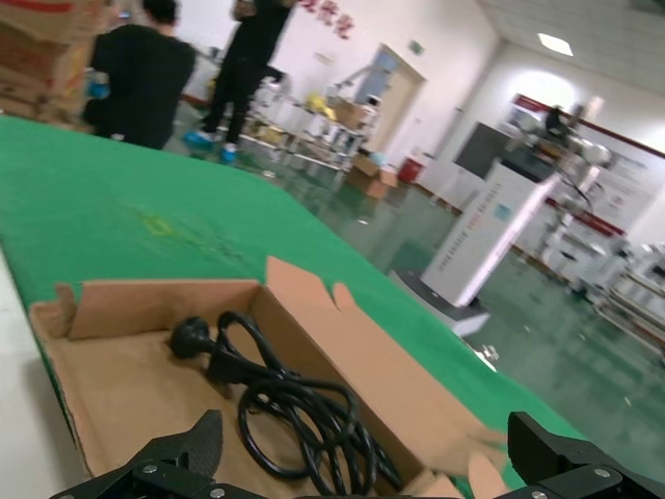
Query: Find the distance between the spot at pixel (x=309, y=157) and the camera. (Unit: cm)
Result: 541.5 centimetres.
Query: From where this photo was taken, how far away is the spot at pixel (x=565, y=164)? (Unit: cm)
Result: 229.8 centimetres.
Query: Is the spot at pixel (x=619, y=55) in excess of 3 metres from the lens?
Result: Yes.
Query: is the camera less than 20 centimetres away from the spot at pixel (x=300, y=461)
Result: No.
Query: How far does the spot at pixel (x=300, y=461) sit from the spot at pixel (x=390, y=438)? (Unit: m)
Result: 0.075 metres.
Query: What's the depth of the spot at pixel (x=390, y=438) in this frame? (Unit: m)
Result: 0.333 metres.
